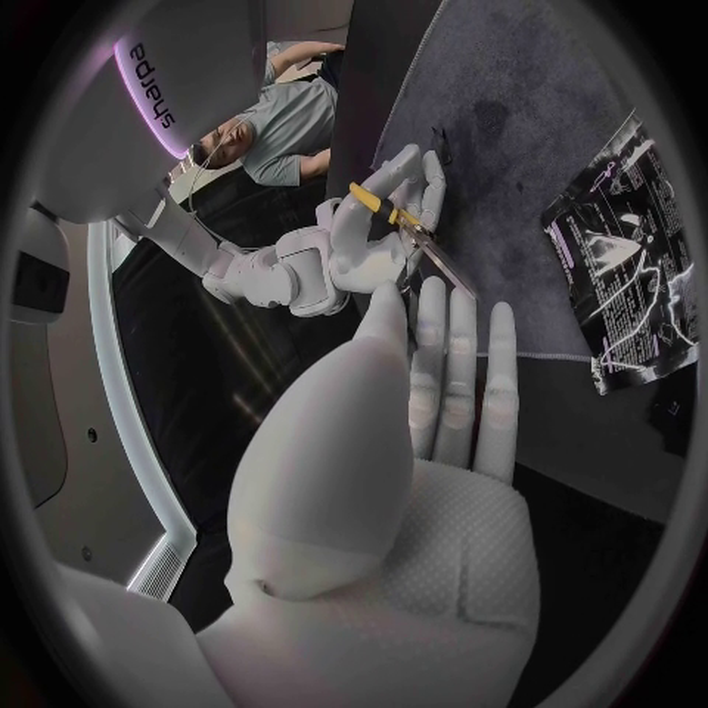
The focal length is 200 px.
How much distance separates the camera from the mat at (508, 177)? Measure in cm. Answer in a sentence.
The estimated depth of the mat at (508, 177) from the camera is 12.0 cm.
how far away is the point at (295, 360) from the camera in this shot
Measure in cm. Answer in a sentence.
Along the camera's viewing axis, the point at (295, 360) is 133.5 cm out.
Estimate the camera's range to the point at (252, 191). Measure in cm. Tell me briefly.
The depth of the point at (252, 191) is 122.4 cm.
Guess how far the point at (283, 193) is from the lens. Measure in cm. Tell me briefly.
The camera depth at the point at (283, 193) is 125.0 cm.
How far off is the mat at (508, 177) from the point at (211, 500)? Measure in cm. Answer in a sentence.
The actual distance between the point at (211, 500) and the mat at (508, 177) is close to 189.8 cm.
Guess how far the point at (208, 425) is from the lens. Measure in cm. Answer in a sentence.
Relative to the camera, the point at (208, 425) sits at a depth of 114.7 cm.
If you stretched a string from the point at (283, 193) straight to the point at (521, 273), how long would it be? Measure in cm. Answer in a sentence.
The direct distance between the point at (283, 193) and the point at (521, 273) works out to 158.4 cm.
